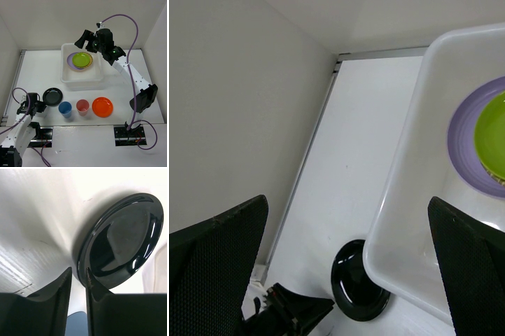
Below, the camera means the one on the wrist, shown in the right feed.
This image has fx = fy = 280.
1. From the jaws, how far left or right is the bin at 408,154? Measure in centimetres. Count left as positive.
-8.1
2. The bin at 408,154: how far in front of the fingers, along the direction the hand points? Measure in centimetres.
20.3
